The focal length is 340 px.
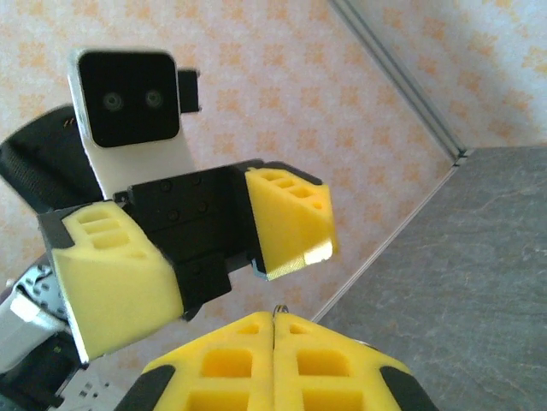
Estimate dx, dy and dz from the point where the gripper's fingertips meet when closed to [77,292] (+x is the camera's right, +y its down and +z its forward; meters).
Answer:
(-0.057, -0.010, 0.001)

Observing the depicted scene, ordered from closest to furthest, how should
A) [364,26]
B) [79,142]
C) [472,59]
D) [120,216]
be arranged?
[120,216], [79,142], [472,59], [364,26]

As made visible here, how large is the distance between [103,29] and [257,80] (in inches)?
12.45

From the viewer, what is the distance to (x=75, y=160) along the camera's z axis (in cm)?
20.5

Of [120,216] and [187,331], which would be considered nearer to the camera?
[120,216]

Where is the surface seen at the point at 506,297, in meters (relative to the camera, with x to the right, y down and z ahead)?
(0.314, 0.130, 0.453)

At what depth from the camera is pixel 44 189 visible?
0.206 metres

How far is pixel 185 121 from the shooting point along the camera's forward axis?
705mm

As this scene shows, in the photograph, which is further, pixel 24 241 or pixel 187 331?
pixel 187 331

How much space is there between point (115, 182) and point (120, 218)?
0.170 ft

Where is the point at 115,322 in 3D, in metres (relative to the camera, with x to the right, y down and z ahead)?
(-0.046, 0.034, 0.095)

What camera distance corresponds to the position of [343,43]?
74.9 cm

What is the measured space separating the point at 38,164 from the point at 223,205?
11.8 centimetres

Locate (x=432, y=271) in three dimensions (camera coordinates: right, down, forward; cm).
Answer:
(27.5, 12.0, 58.6)

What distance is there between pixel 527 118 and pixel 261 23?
1.820 feet

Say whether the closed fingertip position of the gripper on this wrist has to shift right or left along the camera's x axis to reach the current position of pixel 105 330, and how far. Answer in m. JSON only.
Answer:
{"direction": "left", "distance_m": 0.050}

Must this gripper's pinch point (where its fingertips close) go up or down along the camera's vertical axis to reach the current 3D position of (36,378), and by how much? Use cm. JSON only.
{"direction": "down", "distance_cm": 17.1}

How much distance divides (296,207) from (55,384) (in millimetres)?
438

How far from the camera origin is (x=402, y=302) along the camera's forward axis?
1.918ft

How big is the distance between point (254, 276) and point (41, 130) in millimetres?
633

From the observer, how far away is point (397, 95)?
79.4cm

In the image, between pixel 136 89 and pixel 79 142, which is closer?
pixel 136 89

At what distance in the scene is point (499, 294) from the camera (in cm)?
46.2

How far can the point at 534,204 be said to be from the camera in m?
0.530

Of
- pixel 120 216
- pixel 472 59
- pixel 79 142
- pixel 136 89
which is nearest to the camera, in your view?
pixel 120 216

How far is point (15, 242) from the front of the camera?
0.669m

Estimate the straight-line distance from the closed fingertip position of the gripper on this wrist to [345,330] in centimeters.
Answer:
60.0
